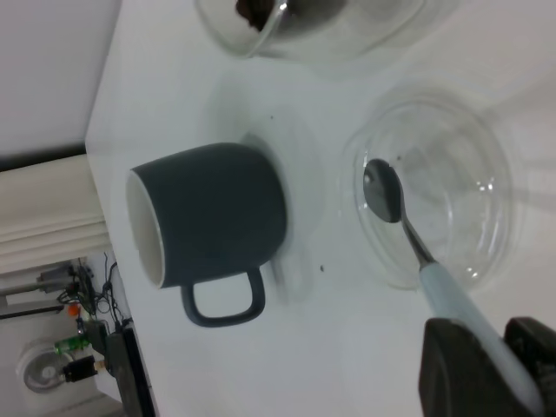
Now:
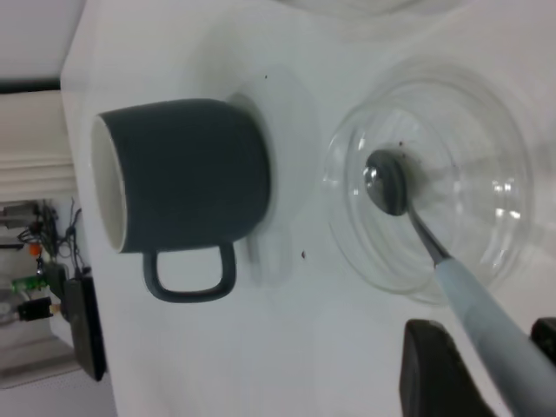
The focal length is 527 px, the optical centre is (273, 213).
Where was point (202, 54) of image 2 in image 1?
[212, 105]
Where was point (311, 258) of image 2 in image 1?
[330, 270]
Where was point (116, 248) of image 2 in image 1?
[157, 284]
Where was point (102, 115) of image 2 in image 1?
[134, 170]
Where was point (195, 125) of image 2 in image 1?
[214, 167]
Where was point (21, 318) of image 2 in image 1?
[67, 379]
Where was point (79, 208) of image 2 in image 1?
[114, 263]
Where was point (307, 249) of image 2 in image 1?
[325, 263]
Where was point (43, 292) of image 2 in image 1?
[85, 351]
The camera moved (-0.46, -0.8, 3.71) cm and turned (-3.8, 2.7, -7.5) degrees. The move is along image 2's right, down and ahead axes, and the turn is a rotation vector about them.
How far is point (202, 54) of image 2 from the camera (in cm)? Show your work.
Match in image 1: (212, 105)
Lens distortion: small
Corrected for the turn = (212, 105) rotated by (3.8, -2.7, 7.5) degrees = (203, 58)
Shift in y = 58 − 54 = 4 px, too small to triangulate
Depth by eye ≈ 36.7 cm
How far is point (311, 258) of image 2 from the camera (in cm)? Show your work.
Match in image 1: (330, 270)
Lens distortion: small
Corrected for the turn = (330, 270) rotated by (3.8, -2.7, 7.5) degrees = (299, 240)
Shift in y = 240 − 258 = -18 px
Pixels from centre = 240 − 213 = 27 px
Depth = (focal length × move down − pixels from centre × move ahead) / shift = (527 × (-0.8) − 27 × 3.71) / (-18) = (-421.6 − 100.17) / (-18) = -521.77 / (-18) = 29.0 cm
